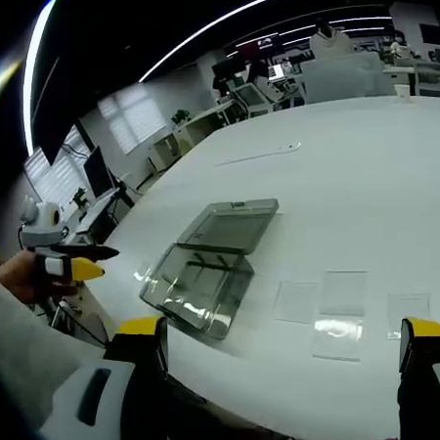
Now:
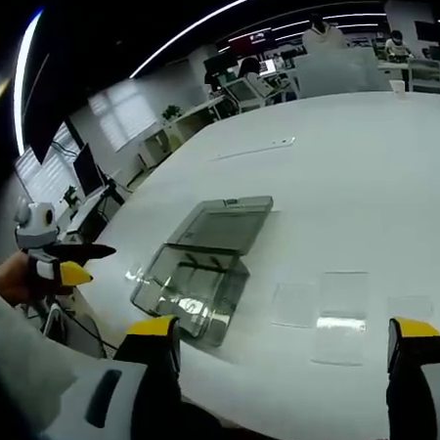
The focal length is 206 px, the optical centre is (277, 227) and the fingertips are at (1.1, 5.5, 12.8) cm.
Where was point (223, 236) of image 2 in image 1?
[229, 236]
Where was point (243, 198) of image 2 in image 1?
[250, 201]
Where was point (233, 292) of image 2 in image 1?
[237, 289]
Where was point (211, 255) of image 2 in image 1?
[218, 254]
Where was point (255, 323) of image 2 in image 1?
[259, 318]
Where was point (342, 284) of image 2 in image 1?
[343, 282]
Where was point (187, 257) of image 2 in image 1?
[195, 256]
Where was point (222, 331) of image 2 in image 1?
[225, 327]
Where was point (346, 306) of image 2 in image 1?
[347, 303]
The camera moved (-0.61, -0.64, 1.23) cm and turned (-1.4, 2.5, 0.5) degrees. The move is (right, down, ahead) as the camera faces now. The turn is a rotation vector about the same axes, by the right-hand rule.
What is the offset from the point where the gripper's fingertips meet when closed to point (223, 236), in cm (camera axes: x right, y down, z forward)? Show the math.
In image 1: (229, 236)
Lens distortion: small
With the camera's turn undone = (229, 236) rotated by (1.4, -2.5, -0.5) degrees = (220, 231)
Disparity in y = 231 - 236 = -5 px, too small to triangulate
Depth by eye ≈ 32.9 cm
Right of the camera ≈ -8.8 cm
Down from the camera ≈ 1.4 cm
Offset = (right, down, depth) - fingertips = (-8.8, 1.4, 32.9) - (1.1, 5.5, 12.8) = (-9.9, -4.1, 20.1) cm
Between the fingers? no
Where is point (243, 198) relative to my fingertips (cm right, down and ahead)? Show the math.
In image 1: (250, 201)
Lens distortion: small
With the camera's turn undone = (250, 201) rotated by (1.4, -2.5, -0.5) degrees = (240, 196)
Disparity in x = 240 - 243 = -3 px, too small to triangulate
Depth by eye ≈ 35.0 cm
Right of the camera = (x - centre x) × depth / focal length = (243 - 277) × 35.0 / 206 = -5.8 cm
Down from the camera = (y - centre y) × depth / focal length = (198 - 227) × 35.0 / 206 = -4.9 cm
Offset = (right, down, depth) - fingertips = (-5.8, -4.9, 35.0) - (1.1, 5.5, 12.8) = (-6.9, -10.4, 22.2) cm
Between the fingers? no
